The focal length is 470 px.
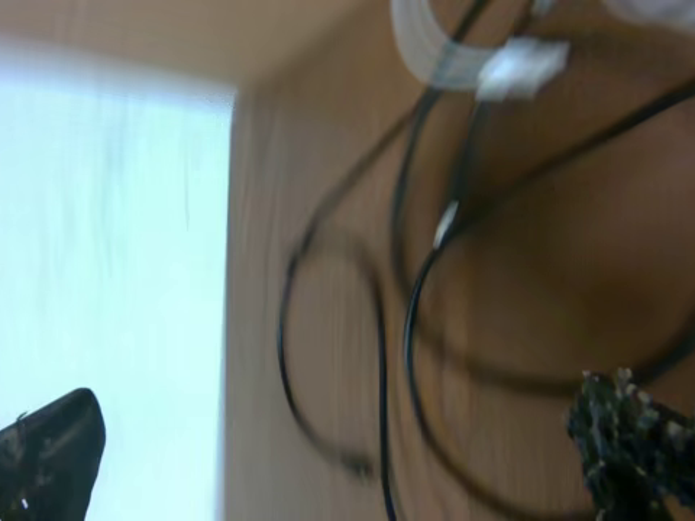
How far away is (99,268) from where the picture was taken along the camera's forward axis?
45.7 centimetres

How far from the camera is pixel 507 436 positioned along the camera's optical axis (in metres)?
0.223

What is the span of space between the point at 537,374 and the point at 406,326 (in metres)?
0.087

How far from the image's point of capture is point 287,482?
39.0 centimetres

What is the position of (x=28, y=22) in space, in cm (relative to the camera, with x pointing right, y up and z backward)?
(-26.4, 19.7, -37.1)

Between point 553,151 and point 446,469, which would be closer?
point 553,151

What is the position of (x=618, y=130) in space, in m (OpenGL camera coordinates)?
(0.108, 0.051, -0.190)

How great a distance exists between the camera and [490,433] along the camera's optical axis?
23.1 centimetres

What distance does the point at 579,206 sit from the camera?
7.94 inches

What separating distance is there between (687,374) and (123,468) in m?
0.474

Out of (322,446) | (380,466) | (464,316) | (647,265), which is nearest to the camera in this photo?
(647,265)

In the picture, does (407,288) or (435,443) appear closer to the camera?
(435,443)

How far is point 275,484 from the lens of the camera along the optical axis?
406 millimetres

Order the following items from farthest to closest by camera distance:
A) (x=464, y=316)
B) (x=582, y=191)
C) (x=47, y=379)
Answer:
(x=47, y=379) > (x=464, y=316) > (x=582, y=191)

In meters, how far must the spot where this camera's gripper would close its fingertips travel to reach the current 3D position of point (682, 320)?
0.143

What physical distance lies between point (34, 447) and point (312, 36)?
0.387 m

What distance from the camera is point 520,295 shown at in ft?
0.730

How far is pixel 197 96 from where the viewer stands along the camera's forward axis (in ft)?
1.702

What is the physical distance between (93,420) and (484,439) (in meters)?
0.194

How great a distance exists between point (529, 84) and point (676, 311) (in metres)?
0.119

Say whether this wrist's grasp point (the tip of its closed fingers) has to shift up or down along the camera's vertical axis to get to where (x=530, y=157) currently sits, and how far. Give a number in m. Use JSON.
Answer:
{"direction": "up", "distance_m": 0.083}

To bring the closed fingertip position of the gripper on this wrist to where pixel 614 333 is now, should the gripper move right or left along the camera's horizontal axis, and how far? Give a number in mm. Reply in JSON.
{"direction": "right", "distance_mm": 109}

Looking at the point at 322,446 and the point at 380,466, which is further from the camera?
the point at 322,446

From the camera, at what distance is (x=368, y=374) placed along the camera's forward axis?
31.0 cm

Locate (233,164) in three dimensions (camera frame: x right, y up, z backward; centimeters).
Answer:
(-12.9, 10.9, -52.5)

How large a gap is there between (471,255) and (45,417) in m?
0.207

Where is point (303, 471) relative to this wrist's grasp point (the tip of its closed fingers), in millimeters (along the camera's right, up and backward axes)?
(-30, -132, -275)
